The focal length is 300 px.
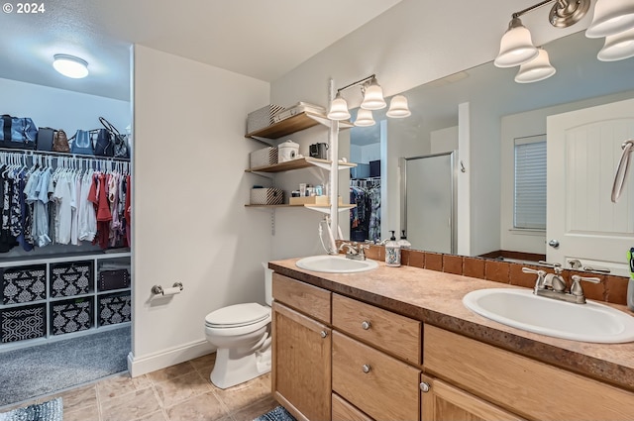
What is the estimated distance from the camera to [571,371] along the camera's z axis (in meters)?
0.74

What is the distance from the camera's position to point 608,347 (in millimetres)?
737

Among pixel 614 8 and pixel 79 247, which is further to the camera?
pixel 79 247

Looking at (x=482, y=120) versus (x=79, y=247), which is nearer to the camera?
(x=482, y=120)

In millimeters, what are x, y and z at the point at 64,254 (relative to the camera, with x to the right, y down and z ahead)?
(-2477, 428, 2951)

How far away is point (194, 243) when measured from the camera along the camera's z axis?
2527 millimetres

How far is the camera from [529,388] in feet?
2.59

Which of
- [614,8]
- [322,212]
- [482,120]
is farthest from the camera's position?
[322,212]

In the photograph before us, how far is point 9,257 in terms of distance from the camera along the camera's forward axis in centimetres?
280

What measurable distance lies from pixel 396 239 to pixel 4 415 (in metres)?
2.52

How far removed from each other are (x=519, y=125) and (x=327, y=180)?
1287 millimetres

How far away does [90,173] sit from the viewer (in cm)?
301

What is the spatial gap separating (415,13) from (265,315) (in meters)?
2.15

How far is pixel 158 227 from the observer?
2340mm

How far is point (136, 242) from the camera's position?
224cm

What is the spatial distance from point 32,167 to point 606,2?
4081 millimetres

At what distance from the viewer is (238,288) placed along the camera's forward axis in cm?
279

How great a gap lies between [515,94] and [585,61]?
25 cm

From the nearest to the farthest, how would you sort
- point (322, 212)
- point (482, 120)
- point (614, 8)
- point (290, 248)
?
point (614, 8)
point (482, 120)
point (322, 212)
point (290, 248)

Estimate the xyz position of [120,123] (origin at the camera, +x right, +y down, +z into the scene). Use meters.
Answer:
(-2.26, -1.00, 3.45)

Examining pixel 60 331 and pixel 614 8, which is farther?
pixel 60 331

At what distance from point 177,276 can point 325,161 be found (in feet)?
4.95

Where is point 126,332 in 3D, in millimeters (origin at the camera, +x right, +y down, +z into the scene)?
(-1872, 1196, 2949)
